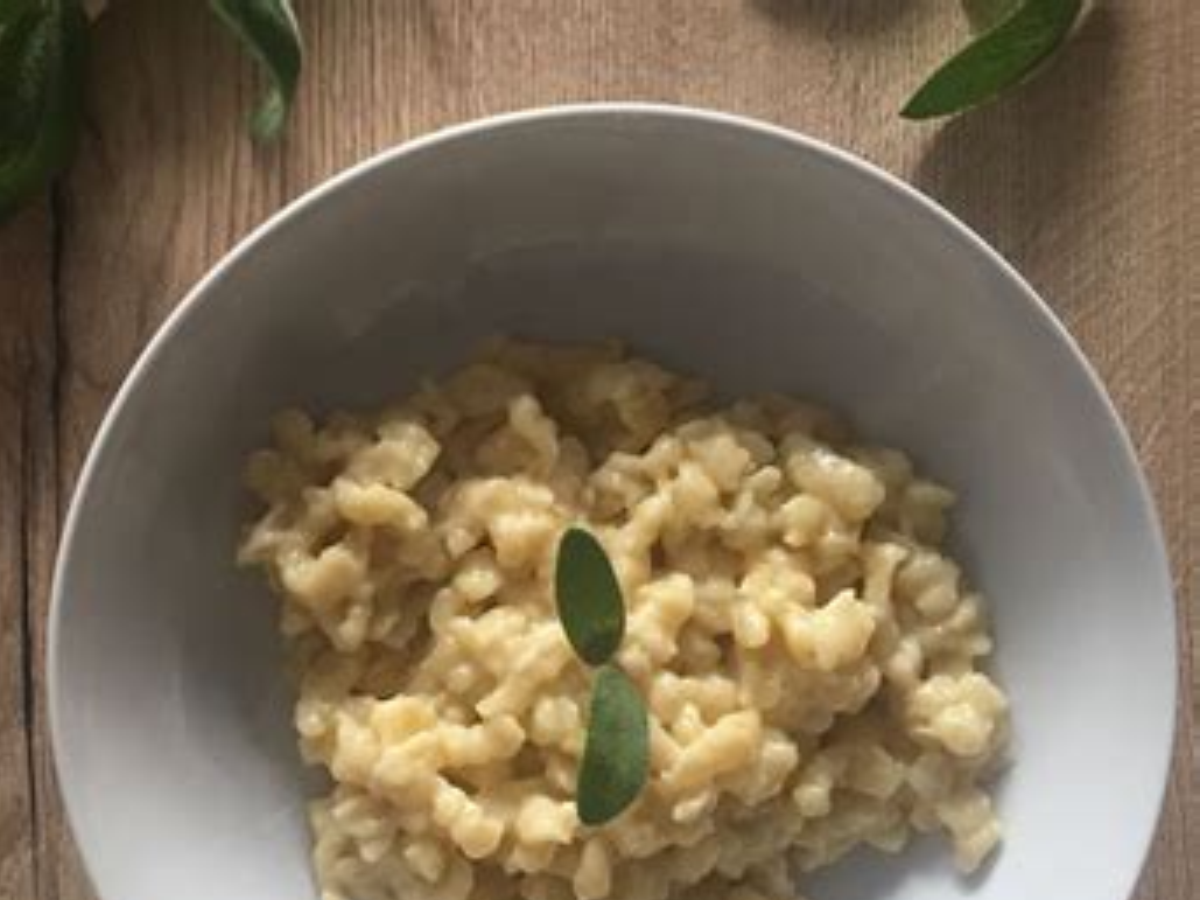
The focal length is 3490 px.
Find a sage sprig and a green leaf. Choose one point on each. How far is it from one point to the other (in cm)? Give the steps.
Sage sprig: at (610, 681), depth ~ 72.5 cm
Green leaf: at (613, 747), depth ~ 72.2 cm
Difference in the image plane ~ 1.4 cm
Depth difference = 72.5 - 72.2 = 0.3 cm
Total distance = sqrt(difference in the image plane**2 + depth difference**2) = sqrt(1.4**2 + 0.3**2) = 1.4 cm
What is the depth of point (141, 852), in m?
0.767
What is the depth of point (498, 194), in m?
0.759
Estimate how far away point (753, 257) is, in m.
0.770
